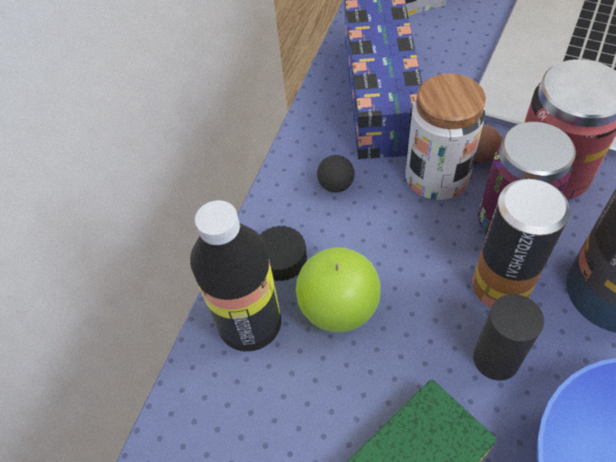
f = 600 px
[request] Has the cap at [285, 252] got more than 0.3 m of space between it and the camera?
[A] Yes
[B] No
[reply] [A] Yes
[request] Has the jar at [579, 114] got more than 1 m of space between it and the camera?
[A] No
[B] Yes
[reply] [A] No
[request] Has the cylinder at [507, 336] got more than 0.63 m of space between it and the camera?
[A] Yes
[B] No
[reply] [B] No
